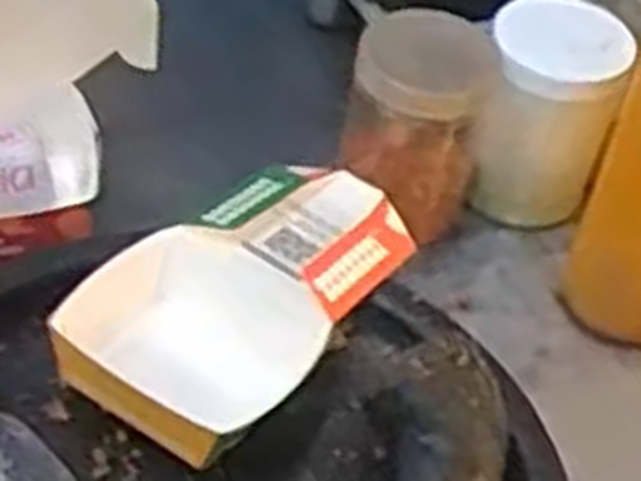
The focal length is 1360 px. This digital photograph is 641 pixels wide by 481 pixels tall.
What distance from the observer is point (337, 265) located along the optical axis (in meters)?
0.756

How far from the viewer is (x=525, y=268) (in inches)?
35.81

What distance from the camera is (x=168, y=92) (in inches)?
37.89

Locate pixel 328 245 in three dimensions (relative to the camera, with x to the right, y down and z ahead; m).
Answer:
(0.004, 0.003, 0.777)

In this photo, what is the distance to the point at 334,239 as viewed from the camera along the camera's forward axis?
785mm

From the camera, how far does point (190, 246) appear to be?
28.52 inches

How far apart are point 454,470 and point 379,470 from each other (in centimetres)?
3.9

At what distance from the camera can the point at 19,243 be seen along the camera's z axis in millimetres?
783

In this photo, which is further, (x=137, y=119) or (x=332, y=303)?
(x=137, y=119)

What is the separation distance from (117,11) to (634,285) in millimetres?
356

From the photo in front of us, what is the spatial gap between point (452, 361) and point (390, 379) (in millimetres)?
33

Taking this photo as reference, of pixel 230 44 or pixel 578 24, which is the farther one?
pixel 230 44

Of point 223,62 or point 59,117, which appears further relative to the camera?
point 223,62

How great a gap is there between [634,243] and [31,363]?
1.214ft

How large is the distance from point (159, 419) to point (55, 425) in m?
0.063

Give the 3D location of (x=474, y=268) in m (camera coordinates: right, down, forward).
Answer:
(0.101, 0.019, 0.904)

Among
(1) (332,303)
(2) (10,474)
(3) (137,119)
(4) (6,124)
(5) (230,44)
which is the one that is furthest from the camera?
(5) (230,44)

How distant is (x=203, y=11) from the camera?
3.381 feet

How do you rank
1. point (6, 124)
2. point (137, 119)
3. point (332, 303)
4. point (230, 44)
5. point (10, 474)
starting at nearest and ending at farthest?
1. point (10, 474)
2. point (332, 303)
3. point (6, 124)
4. point (137, 119)
5. point (230, 44)

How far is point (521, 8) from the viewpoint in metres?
0.886

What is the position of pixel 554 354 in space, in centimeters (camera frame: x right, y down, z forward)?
(14.7, 7.2, 87.1)

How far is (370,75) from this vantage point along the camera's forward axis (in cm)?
85.1

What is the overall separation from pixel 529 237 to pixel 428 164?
0.095 m
